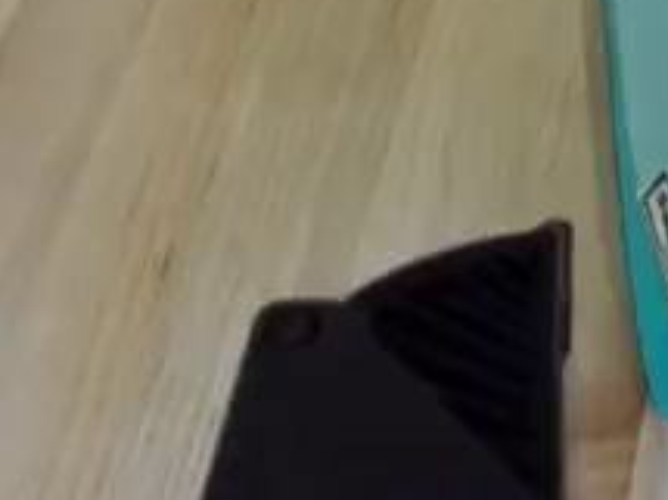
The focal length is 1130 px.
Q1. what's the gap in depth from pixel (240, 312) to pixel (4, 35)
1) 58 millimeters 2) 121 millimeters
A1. 1)

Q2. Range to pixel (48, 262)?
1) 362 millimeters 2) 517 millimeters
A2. 1)

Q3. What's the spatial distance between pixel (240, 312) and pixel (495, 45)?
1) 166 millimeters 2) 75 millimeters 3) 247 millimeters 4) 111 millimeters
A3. 4)

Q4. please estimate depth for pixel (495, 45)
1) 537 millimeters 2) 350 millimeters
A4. 2)

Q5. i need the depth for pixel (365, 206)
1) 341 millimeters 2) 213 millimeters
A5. 1)

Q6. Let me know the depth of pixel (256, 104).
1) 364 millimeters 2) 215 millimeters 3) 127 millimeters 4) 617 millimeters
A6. 1)

